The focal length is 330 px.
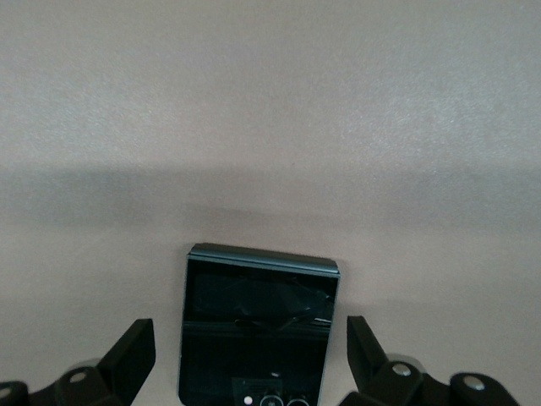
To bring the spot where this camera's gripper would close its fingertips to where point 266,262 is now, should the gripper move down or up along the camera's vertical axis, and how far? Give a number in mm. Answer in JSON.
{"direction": "up", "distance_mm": 32}

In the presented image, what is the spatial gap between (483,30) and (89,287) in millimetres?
230

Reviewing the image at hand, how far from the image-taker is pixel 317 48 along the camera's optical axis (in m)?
0.152

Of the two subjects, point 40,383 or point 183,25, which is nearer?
point 183,25

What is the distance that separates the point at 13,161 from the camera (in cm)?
16.4

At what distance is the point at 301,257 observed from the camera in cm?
16.3

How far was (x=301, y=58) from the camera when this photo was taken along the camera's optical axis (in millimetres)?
153

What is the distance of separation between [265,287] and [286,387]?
5.3cm

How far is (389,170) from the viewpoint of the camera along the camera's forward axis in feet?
0.519

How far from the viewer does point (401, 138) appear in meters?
0.156

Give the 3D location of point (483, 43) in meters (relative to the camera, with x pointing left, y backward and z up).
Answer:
(-0.097, -0.149, 0.074)

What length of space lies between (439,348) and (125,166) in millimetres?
186

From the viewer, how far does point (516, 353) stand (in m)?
0.168

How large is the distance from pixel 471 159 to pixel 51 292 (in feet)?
0.738

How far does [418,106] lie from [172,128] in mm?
118

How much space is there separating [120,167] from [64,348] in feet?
0.343

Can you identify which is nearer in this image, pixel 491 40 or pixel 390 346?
pixel 491 40

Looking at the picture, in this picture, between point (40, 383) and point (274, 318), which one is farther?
point (40, 383)

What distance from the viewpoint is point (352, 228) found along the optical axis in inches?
6.40

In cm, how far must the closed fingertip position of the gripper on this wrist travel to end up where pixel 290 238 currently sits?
4.7

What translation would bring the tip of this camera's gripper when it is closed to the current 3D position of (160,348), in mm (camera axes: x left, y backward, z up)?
(50, -11, -18)

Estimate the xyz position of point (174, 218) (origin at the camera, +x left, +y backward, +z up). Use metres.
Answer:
(0.049, -0.165, -0.007)

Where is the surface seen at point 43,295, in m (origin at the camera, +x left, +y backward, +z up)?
(0.122, -0.173, -0.049)

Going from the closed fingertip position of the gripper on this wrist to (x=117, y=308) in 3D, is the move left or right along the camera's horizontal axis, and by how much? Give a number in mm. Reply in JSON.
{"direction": "left", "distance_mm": 71}

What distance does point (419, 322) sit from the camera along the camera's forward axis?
168mm
